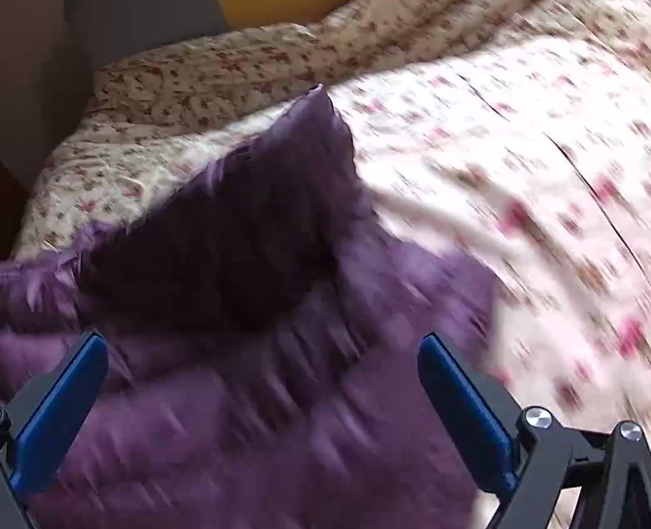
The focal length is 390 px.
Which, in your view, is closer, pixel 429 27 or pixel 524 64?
pixel 524 64

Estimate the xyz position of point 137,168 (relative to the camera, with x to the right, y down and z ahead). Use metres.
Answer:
(-0.314, -0.161, 0.578)

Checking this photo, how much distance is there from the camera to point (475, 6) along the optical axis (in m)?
0.629

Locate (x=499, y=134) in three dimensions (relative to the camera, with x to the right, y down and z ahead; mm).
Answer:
(159, -110, 304)

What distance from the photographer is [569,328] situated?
0.201 metres

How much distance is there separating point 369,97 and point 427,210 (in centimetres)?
30.9

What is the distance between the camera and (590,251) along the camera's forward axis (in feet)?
0.727

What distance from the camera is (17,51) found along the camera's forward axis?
2.889 ft

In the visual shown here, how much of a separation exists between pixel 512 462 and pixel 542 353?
0.525 ft

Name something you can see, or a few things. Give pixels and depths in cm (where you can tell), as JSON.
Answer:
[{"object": "floral quilt", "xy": [574, 200], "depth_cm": 24.7}, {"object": "purple quilted jacket", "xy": [235, 375]}]

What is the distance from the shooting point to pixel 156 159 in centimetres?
57.2

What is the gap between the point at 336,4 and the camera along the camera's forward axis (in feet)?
2.224

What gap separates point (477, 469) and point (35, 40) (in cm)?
151.9

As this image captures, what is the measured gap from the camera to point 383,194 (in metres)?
0.306

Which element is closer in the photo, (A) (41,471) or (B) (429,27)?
(A) (41,471)

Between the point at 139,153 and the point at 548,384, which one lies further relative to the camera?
the point at 139,153

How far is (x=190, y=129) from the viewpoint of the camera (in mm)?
782

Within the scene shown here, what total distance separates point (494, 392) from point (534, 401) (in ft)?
0.444
